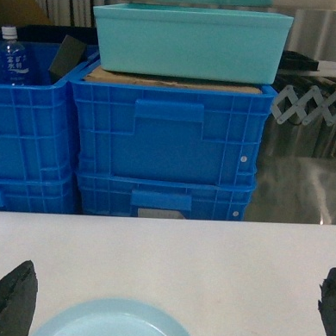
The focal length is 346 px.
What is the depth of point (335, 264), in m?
0.51
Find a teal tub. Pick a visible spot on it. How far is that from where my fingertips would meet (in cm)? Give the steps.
Where the fingertips would meet: pixel (177, 275), depth ≈ 10.1 cm
Teal tub: pixel (193, 39), depth ≈ 54.9 cm
Ahead = object depth − fingertip depth = 54.9 − 10.1 = 44.8 cm
Right of the fingertips ≈ 6.6 cm
Down from the fingertips ≈ -27.6 cm
Total distance = √(ahead² + right² + down²) = √(44.8² + 6.6² + (-27.6)²) = 53.0 cm
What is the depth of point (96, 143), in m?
0.57
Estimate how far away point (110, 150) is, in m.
0.57
